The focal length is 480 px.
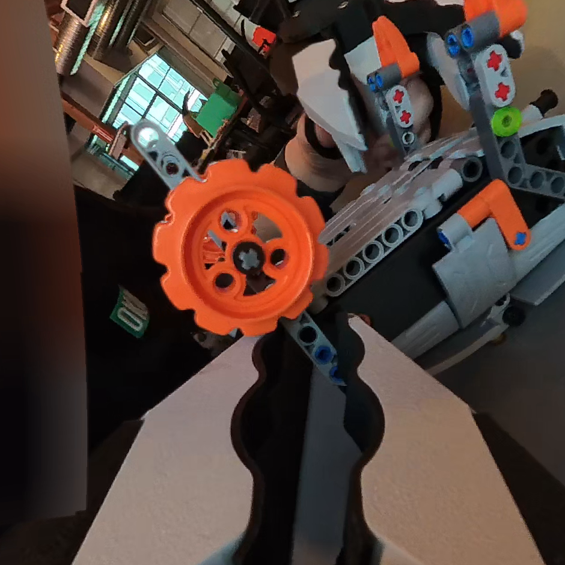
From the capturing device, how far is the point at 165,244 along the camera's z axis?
113 mm

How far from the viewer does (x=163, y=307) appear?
348 millimetres

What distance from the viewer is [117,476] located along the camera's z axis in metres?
0.079

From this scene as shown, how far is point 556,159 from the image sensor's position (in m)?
0.164

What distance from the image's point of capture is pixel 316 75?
10.29 inches

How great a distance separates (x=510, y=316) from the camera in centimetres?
16.4

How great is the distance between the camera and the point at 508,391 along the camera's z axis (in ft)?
0.537

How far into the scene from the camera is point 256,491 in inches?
2.93
